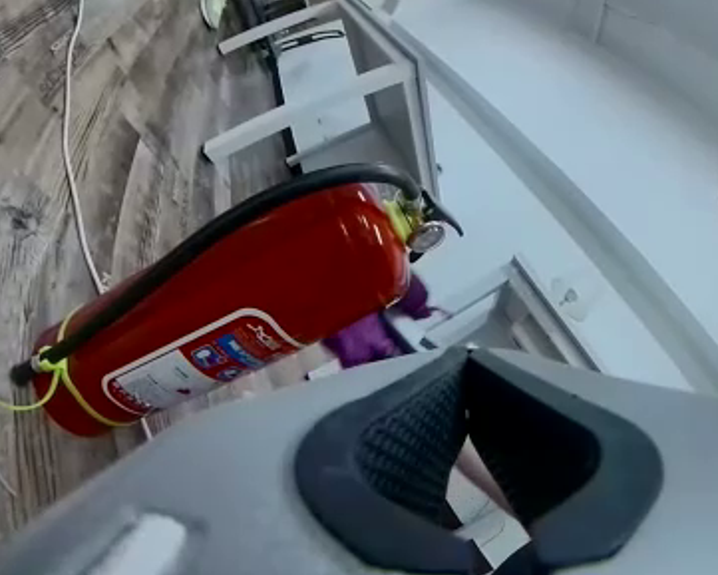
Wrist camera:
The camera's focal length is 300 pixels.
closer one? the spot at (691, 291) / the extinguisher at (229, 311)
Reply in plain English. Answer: The extinguisher at (229, 311) is nearer the lens.
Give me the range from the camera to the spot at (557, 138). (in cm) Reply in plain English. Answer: Maybe 139.8cm.
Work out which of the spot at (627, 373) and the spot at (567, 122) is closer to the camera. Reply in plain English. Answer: Looks like the spot at (627, 373).
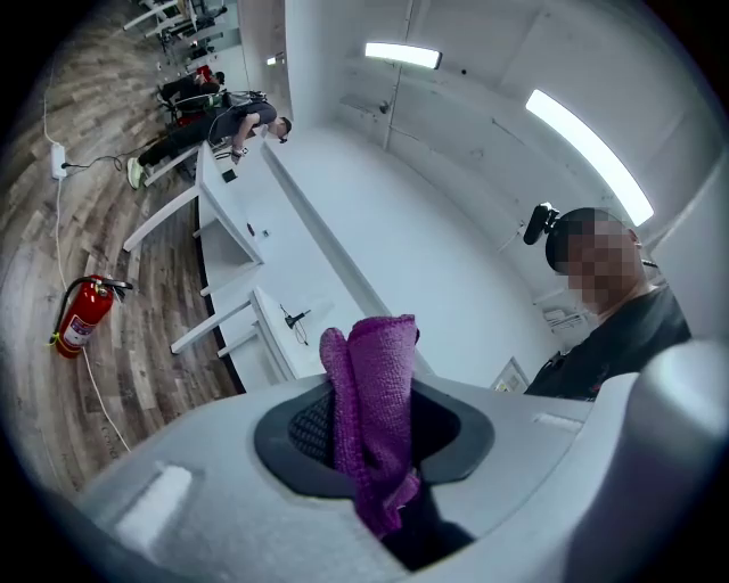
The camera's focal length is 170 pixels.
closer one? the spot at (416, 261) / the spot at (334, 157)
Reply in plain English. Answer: The spot at (416, 261) is nearer the lens.
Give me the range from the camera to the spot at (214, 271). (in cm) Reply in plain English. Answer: Maybe 146.5cm.
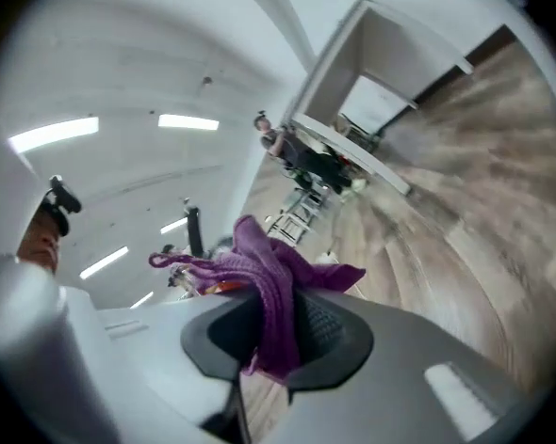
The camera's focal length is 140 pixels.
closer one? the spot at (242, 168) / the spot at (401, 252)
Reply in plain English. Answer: The spot at (401, 252) is nearer the lens.
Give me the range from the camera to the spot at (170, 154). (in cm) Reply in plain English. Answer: Maybe 267.3cm.
